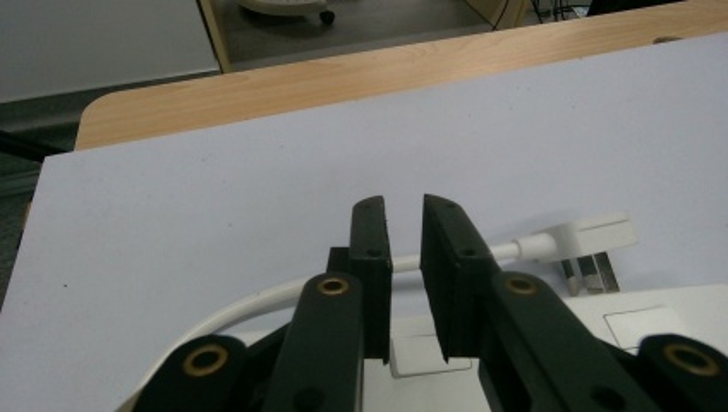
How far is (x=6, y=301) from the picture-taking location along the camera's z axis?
0.175 m

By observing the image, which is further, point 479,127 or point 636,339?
point 479,127

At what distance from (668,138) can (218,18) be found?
4.254 ft

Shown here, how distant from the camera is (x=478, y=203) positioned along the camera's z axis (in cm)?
21.7

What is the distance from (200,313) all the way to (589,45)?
0.417 metres

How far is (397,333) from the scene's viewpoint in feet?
0.470

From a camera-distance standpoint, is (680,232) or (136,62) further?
(136,62)

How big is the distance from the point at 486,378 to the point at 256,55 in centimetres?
151.7

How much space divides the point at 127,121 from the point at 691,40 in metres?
0.488

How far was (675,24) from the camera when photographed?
1.296ft

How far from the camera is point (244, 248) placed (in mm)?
195

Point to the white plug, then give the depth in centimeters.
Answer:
(591, 234), 16.4 centimeters

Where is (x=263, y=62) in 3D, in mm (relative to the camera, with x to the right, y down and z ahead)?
(-372, -531, 1373)

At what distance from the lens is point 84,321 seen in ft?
0.555

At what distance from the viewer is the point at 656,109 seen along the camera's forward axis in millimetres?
274

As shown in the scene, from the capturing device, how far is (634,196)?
22.2cm

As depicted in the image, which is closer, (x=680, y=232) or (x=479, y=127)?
(x=680, y=232)

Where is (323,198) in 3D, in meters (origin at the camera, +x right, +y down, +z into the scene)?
(-0.024, -0.005, 0.217)
